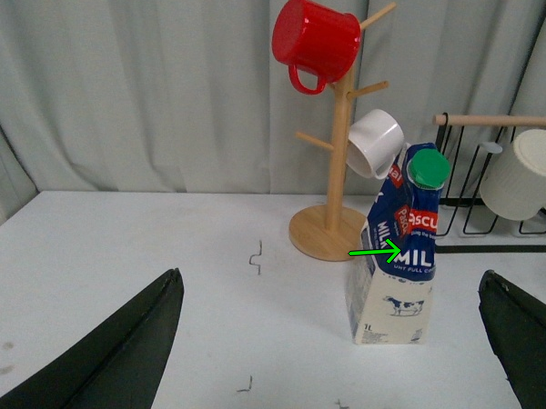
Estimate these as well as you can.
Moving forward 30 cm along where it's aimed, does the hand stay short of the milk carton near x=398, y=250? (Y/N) N
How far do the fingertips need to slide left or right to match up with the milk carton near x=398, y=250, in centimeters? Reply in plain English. It's 7.9 cm right.
